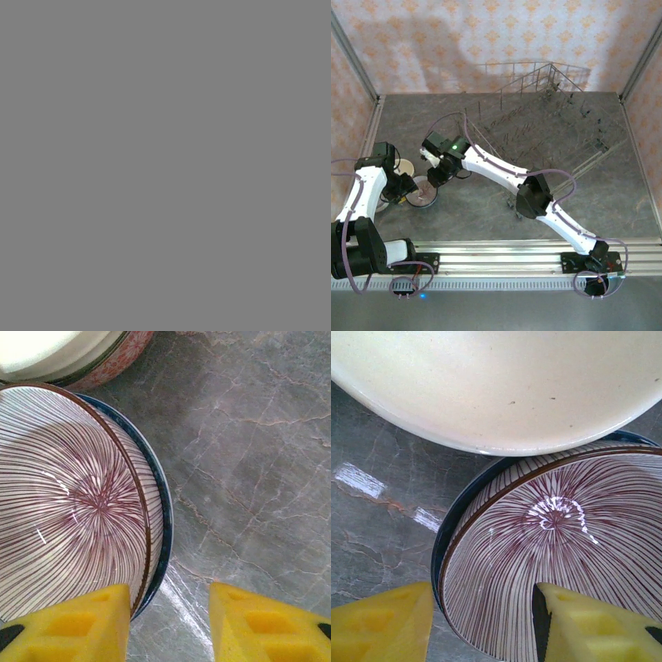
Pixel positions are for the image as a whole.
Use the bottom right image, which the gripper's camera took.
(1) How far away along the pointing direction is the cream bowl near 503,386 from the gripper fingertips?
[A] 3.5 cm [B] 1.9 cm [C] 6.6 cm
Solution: A
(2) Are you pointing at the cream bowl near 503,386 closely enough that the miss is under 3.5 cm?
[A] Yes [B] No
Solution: B
